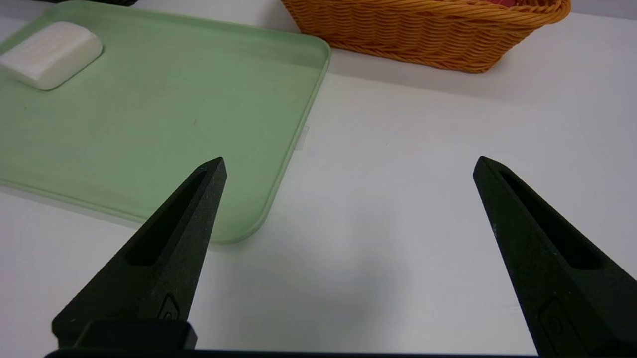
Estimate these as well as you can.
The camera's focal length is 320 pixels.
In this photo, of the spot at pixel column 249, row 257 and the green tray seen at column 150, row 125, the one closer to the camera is the spot at pixel column 249, row 257.
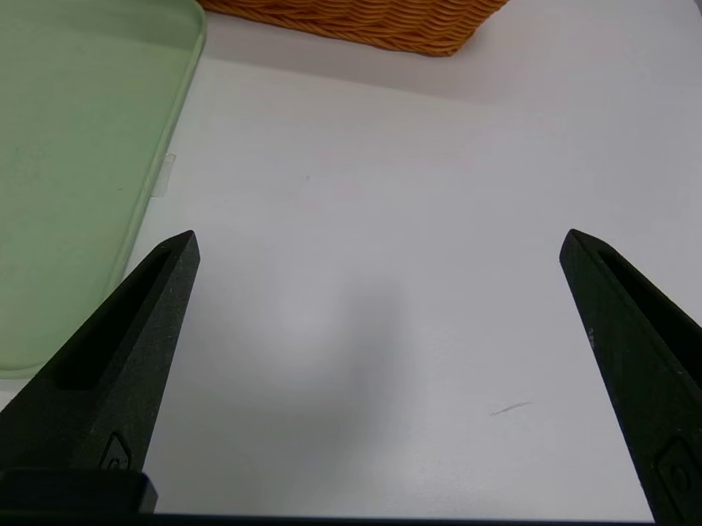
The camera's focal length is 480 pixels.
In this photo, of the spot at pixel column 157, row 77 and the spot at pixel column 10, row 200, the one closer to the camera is the spot at pixel column 10, row 200.
